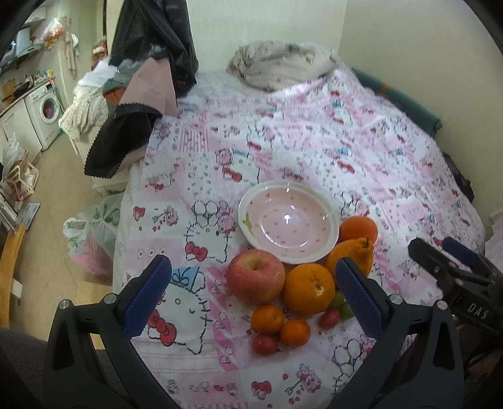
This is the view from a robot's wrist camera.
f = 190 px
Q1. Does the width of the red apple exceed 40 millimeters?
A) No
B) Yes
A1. B

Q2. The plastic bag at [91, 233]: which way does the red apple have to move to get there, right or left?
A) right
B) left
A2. B

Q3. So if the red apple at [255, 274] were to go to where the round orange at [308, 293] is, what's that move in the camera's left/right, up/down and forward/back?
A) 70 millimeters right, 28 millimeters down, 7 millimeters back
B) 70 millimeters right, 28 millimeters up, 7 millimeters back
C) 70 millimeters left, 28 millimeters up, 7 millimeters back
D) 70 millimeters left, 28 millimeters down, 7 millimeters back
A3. A

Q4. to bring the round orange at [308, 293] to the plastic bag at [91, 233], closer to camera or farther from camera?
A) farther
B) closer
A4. A

